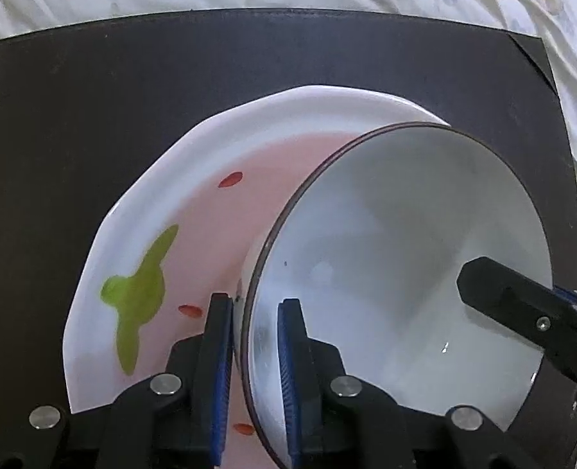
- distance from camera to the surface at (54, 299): 138 mm
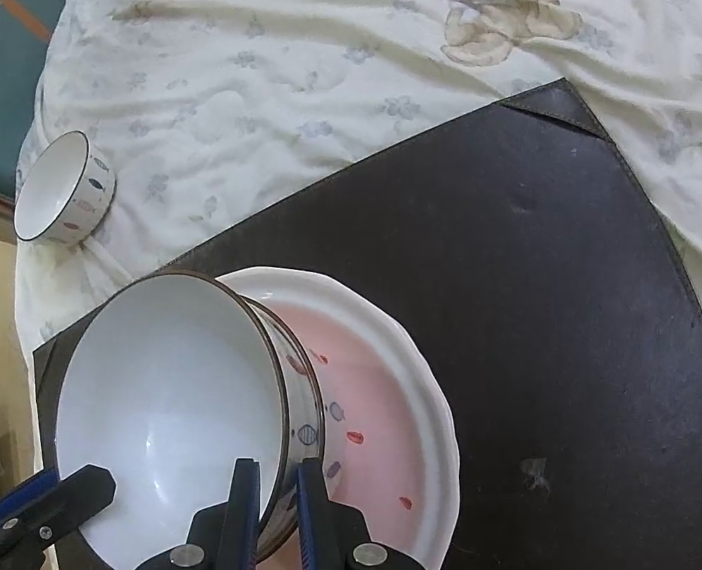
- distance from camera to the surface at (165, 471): 161 mm
